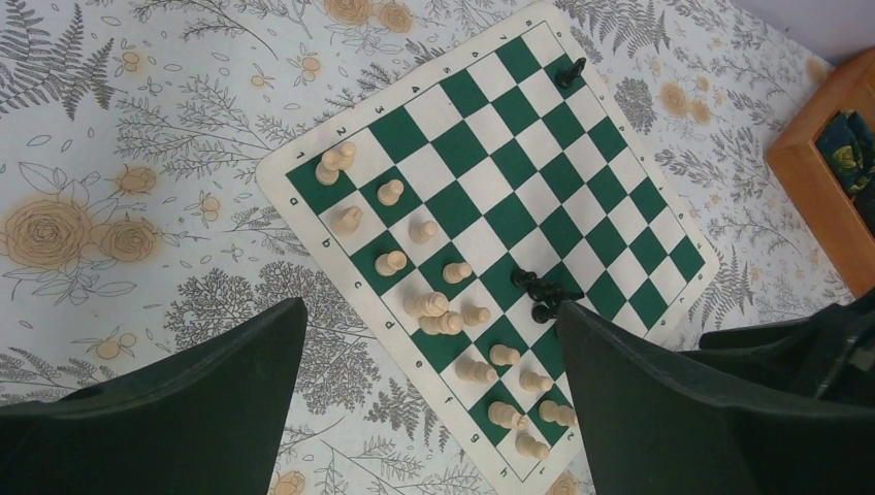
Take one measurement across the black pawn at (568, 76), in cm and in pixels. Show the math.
Physical size ≈ 2.9 cm
Endpoints: (557, 84), (584, 66)
Size in the image = √((584 − 557)² + (84 − 66)²) = 32 px
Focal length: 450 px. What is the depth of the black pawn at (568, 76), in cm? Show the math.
Distance from the camera = focal length × physical size ÷ size in the image = 450 × 2.9 ÷ 32 = 40.8 cm
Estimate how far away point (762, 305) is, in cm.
48.7
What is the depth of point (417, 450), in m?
0.322
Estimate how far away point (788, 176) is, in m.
0.522
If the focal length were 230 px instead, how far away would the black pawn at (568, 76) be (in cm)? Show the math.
Distance from the camera = focal length × physical size ÷ size in the image = 230 × 2.9 ÷ 32 = 20.8 cm
